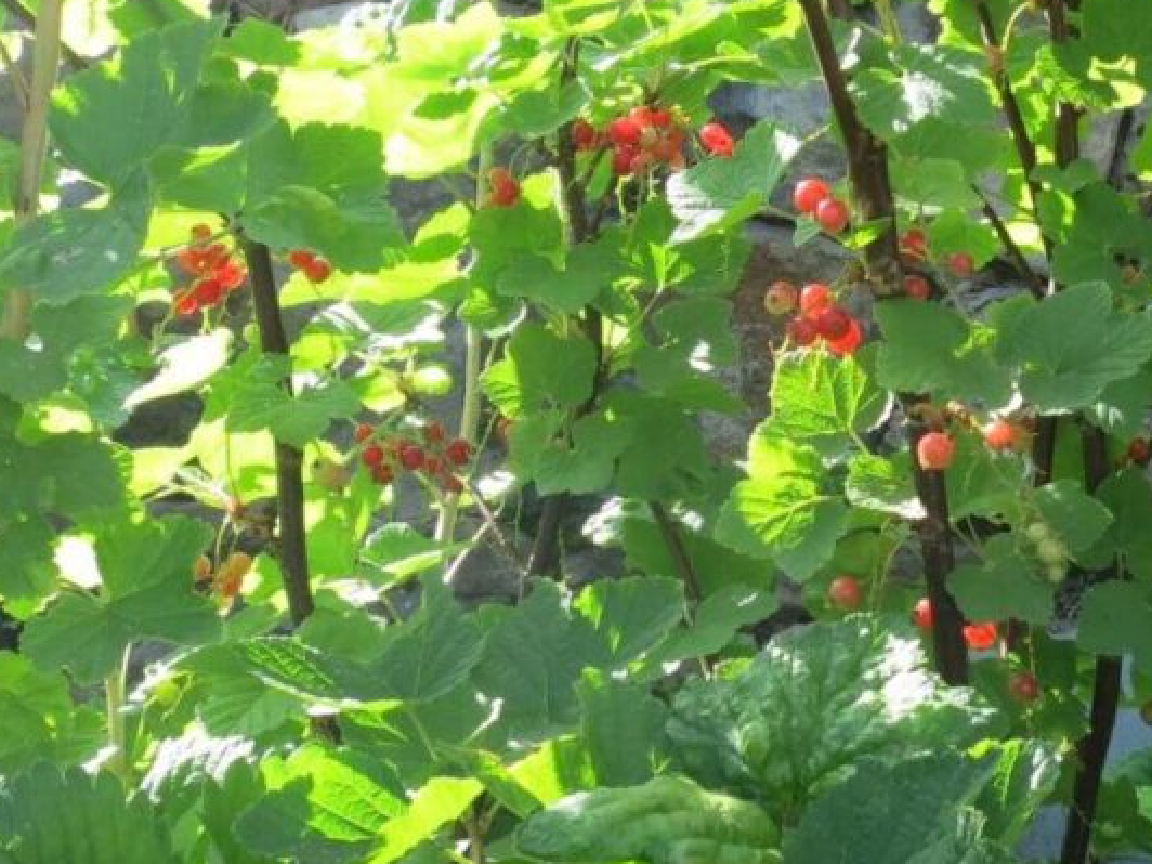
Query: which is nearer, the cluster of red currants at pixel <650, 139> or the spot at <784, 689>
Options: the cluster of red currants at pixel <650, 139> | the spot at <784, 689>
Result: the spot at <784, 689>
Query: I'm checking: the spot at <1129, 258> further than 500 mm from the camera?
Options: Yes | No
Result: Yes
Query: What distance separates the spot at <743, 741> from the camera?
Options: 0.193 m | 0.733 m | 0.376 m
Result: 0.733 m
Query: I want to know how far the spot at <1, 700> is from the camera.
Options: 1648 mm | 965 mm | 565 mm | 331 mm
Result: 965 mm
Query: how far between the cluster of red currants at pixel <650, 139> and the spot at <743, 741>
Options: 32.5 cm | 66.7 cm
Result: 32.5 cm
